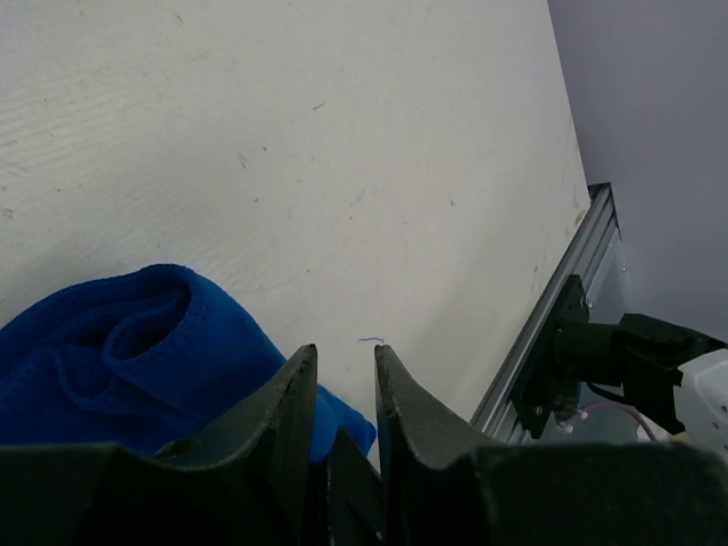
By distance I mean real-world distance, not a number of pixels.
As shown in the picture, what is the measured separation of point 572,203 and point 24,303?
1.819 ft

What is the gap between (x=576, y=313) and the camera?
519 mm

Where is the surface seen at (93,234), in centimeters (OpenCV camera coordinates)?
(-10.8, -1.6, 17.0)

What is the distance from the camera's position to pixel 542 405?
1.456ft

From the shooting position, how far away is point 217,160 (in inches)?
8.17

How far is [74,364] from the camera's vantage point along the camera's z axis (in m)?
0.14

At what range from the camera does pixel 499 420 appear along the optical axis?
40.5 centimetres

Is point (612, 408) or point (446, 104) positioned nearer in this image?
point (446, 104)

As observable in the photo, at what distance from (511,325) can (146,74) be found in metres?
0.36

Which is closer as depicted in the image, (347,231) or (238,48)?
(238,48)

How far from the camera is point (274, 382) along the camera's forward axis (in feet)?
0.35

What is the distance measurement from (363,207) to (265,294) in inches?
3.50

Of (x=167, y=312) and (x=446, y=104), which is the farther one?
(x=446, y=104)

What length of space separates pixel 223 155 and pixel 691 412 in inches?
15.76

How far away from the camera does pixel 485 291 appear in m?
0.39

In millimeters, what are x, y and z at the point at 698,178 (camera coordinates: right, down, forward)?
(428, -129, 572)

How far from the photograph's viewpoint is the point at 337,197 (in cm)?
26.3

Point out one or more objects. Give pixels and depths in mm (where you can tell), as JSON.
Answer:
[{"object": "metal rail", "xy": [551, 291], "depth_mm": 494}, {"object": "table", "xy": [284, 137], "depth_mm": 236}, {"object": "blue towel", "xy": [114, 353]}]
